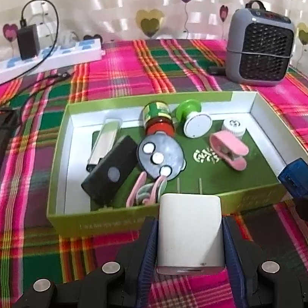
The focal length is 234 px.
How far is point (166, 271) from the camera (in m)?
0.105
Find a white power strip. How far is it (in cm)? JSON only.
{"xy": [68, 56], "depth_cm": 37.0}
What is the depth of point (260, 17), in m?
0.290
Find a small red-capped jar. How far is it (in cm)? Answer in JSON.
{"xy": [158, 119], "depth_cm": 23.2}
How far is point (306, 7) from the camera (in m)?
0.518
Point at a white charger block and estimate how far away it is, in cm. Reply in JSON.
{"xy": [190, 231], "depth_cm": 11.0}
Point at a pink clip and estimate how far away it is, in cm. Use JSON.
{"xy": [228, 149], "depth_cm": 23.9}
